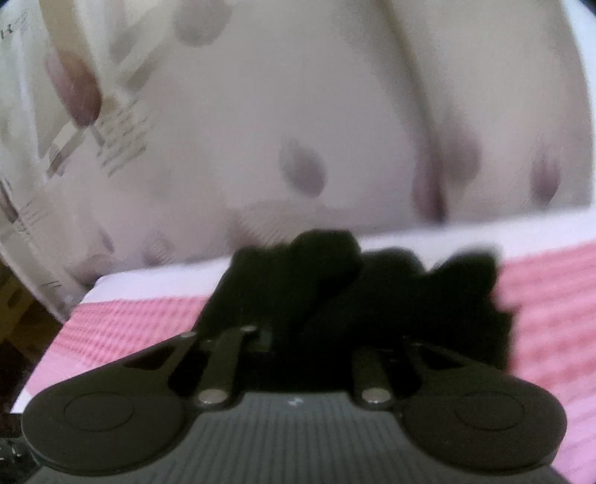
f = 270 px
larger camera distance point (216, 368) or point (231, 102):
Point (231, 102).
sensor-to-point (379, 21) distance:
192 millimeters.
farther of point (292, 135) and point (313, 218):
Point (313, 218).
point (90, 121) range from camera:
277 millimeters.
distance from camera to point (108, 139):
321 millimeters.
